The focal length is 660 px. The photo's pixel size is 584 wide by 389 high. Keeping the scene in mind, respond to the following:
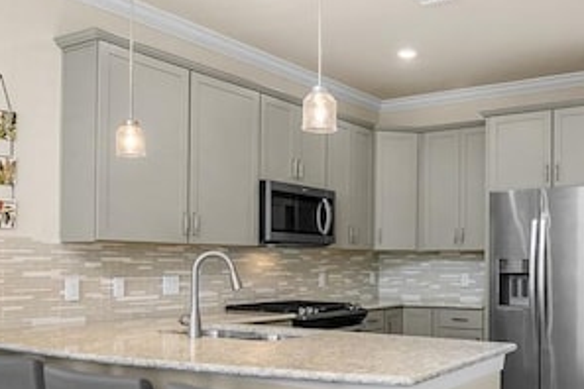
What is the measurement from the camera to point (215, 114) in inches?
166

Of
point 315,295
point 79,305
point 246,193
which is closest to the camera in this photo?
point 79,305

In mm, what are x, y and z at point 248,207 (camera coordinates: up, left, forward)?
(-92, 267, 4416)

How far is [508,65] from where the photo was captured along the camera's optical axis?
4896 millimetres

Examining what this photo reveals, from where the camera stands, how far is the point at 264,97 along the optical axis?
4.60m

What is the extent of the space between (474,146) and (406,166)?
620 millimetres

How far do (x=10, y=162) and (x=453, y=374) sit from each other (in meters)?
2.45

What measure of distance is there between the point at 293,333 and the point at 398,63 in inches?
101

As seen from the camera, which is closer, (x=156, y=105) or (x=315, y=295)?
(x=156, y=105)

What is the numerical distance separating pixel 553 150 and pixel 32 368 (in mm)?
3833

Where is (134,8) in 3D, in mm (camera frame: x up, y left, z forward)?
(1049, 874, 4063)

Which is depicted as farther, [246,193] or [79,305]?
[246,193]

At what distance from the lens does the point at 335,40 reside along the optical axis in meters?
4.53

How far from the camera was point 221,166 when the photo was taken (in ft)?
13.9

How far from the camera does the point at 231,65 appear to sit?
15.5 ft

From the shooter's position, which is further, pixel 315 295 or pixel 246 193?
pixel 315 295

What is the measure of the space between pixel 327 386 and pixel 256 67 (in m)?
3.15

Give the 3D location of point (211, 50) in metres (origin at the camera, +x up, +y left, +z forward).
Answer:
(0.93, 0.50, 4.56)

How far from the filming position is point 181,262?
4.39 meters

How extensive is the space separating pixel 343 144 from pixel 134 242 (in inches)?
84.0

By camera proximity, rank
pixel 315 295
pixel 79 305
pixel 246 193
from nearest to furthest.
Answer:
pixel 79 305
pixel 246 193
pixel 315 295

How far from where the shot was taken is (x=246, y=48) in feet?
15.5

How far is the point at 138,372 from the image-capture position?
9.20 ft
